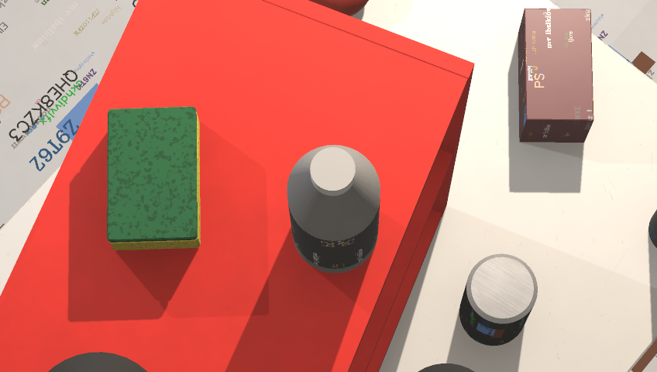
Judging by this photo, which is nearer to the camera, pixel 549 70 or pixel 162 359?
pixel 162 359

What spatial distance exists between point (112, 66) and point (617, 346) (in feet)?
2.082

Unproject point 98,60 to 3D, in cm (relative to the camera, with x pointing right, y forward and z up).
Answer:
(-32.9, 252.2, 18.0)

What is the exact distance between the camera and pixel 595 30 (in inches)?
99.35

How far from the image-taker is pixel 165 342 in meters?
1.308

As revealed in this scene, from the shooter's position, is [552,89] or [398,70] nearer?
[398,70]

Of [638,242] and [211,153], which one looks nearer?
[211,153]

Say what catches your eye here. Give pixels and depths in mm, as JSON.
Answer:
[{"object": "box", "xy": [555, 75], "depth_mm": 1731}, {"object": "sponge", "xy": [153, 178], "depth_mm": 1309}]

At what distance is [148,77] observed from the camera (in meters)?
1.364

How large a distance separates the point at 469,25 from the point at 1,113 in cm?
91.2

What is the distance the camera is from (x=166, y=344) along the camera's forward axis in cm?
130.7

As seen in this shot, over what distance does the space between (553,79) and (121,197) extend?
577 millimetres

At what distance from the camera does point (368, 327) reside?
1.519 m

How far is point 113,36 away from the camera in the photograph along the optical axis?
2.531m

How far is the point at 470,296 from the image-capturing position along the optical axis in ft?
5.339

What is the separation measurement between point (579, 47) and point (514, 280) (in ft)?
0.855

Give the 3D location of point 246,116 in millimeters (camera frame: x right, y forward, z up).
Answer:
(-63, 1354, 53)

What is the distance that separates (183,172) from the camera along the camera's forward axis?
1309 millimetres
